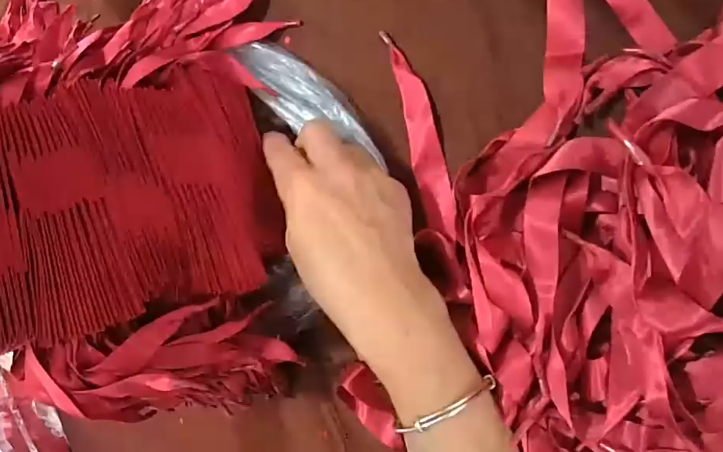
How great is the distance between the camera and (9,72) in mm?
249

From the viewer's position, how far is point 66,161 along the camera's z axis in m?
0.228

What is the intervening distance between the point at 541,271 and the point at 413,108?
113 mm

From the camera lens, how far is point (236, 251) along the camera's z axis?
28.9cm

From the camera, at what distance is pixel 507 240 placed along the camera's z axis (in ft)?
0.787

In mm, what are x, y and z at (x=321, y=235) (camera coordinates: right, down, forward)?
(-20, 5, 238)

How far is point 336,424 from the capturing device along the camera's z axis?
1.119 feet

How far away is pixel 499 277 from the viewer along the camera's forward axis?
0.695 feet

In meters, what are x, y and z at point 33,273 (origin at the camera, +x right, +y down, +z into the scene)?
(-0.161, 0.021, 0.198)

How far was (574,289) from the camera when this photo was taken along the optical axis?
8.58 inches

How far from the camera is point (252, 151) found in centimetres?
32.5

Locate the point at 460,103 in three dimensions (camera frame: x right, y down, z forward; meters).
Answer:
(0.080, -0.095, 0.362)

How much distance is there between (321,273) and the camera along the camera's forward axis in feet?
0.781
